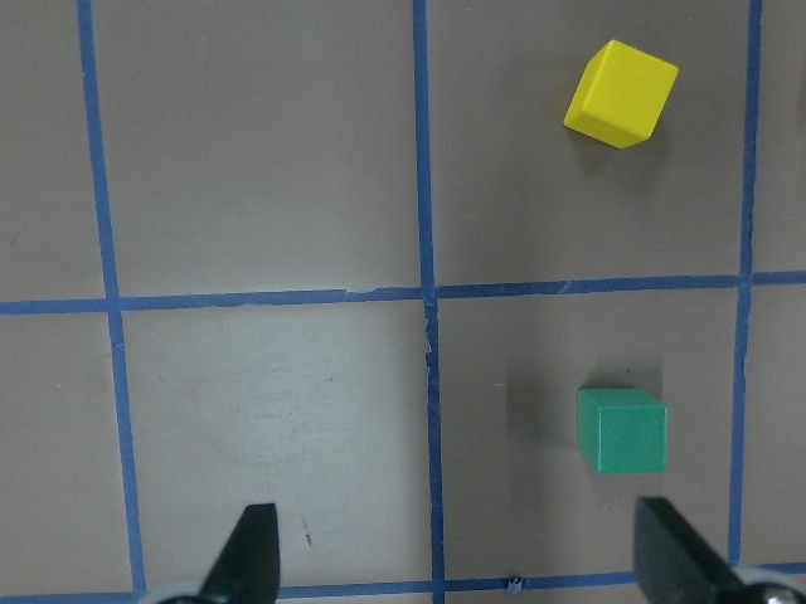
What advance is still needed to bring the fingertips level with the green block?
=> 24.5 cm
Does the green block lie on the left-hand or right-hand side of the gripper?
=> Right
